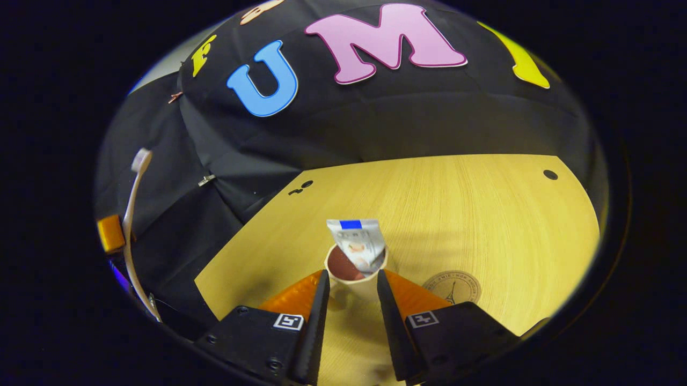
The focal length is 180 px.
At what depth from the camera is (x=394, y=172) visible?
52.5cm

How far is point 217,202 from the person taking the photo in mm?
893

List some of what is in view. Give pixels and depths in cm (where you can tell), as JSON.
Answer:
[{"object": "toothpaste", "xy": [357, 244], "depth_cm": 14.7}, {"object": "cup", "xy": [355, 276]}]

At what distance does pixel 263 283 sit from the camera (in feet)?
1.057

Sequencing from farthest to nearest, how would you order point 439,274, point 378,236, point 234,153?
point 234,153 → point 439,274 → point 378,236

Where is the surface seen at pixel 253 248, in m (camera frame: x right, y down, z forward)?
(-0.286, 0.182, 0.462)

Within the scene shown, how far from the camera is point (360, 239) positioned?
142 millimetres

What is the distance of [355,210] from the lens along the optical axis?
0.439m

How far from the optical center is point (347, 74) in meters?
0.355

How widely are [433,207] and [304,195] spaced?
0.457 metres

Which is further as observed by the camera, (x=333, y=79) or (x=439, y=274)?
(x=333, y=79)

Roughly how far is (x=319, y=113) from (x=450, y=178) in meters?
0.458

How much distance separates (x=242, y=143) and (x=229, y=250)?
580mm

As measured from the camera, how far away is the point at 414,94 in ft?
1.157

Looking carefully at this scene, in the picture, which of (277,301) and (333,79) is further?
(333,79)

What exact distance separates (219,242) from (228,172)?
0.530 m

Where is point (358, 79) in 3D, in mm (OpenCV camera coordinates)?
(37, -362, 362)

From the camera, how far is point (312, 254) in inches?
14.10
